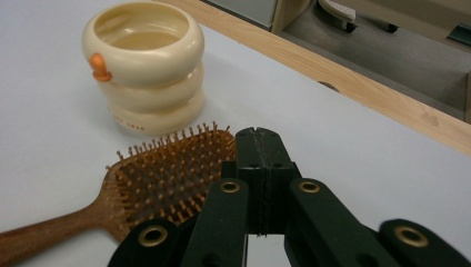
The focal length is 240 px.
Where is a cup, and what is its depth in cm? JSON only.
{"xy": [144, 66], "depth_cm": 18.3}
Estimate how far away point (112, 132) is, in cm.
25.1
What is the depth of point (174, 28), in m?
0.231
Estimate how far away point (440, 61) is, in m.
1.575
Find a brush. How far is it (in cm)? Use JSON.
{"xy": [168, 174], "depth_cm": 18.8}
